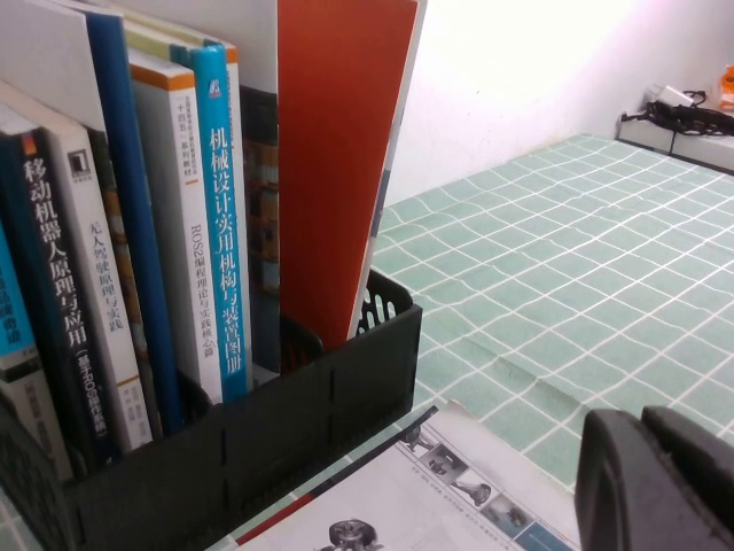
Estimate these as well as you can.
Query: What is the distance between the point at (549, 534) and the point at (540, 483), measured point to point in cm?
Result: 4 centimetres
Query: distance camera the point at (549, 534)
Answer in cm.
Result: 43 centimetres
Query: What's the camera depth reading for the point at (365, 164) in cm?
Result: 42 centimetres
Query: Compared with the point at (540, 483), is the point at (540, 105) farther from the camera? Reply YES or NO.
Result: YES
Query: Along the viewing direction, how far away is the point at (532, 108) in cm?
Result: 97 centimetres
Query: Which would the camera see as farther away: the point at (668, 457) or the point at (553, 331)?
Result: The point at (553, 331)
